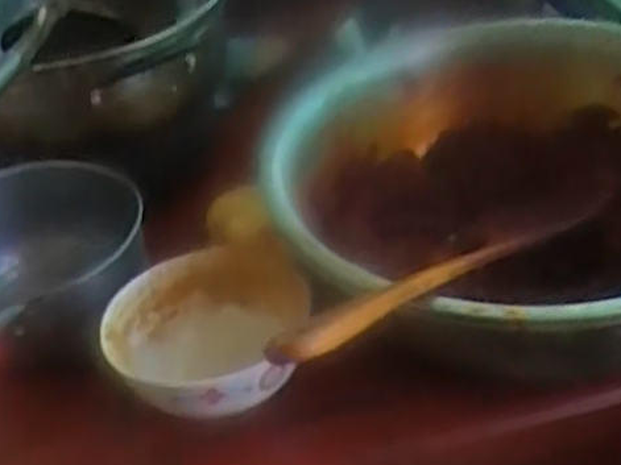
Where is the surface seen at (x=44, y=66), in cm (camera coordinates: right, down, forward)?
(-19.3, -12.1, 71.6)

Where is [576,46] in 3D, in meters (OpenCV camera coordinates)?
(0.201, -0.140, 0.731)

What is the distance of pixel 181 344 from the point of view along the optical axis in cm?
67.7

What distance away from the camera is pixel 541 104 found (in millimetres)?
779

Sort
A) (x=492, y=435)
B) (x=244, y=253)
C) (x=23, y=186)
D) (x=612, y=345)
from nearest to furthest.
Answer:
(x=612, y=345)
(x=492, y=435)
(x=244, y=253)
(x=23, y=186)

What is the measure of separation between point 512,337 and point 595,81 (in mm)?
303

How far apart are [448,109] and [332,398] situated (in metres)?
0.288

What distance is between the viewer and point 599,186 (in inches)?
26.55

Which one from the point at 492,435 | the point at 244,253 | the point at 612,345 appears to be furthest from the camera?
the point at 244,253

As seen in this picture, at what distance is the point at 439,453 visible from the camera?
61.7 cm

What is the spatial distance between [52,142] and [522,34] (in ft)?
1.303

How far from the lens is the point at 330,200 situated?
28.73 inches

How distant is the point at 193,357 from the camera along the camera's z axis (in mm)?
677

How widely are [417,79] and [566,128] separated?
0.417 feet

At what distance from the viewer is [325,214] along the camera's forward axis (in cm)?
71.8

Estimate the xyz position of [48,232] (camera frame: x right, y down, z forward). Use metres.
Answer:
(-0.210, 0.000, 0.789)

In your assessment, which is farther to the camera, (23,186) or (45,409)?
(23,186)

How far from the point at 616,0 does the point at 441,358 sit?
0.417 metres

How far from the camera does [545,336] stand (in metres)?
0.525

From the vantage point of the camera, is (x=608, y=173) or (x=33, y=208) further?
(x=33, y=208)

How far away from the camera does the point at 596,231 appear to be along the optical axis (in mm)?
639

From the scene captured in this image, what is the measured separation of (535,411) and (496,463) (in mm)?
51

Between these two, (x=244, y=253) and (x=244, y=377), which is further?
(x=244, y=253)
